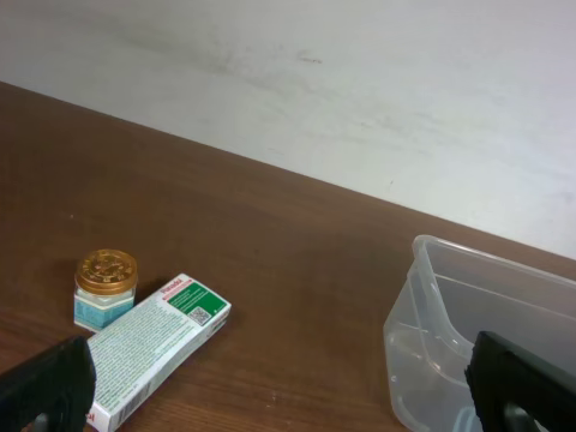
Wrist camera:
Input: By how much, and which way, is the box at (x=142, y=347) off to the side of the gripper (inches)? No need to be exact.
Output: Left: 4 in
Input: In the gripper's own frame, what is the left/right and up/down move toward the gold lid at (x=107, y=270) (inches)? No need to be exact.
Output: Left: 5 in, down: 3 in
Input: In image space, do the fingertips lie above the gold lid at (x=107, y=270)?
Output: No
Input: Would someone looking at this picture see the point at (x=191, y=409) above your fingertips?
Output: No
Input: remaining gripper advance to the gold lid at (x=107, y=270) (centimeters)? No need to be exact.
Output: 15 cm
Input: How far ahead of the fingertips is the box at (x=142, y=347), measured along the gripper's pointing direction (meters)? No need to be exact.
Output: 0.12 m
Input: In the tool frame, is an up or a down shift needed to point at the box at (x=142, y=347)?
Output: Down
